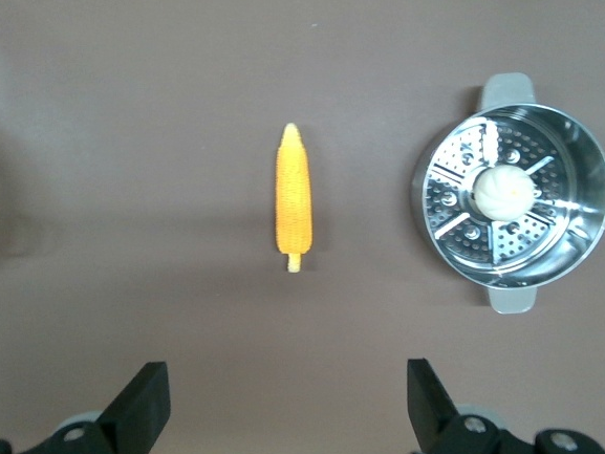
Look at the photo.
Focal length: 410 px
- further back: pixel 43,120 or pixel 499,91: Pixel 43,120
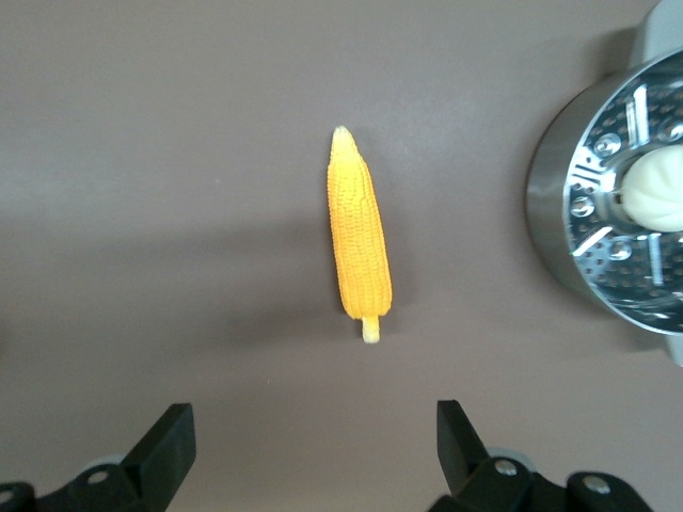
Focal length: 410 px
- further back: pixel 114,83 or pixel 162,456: Pixel 114,83
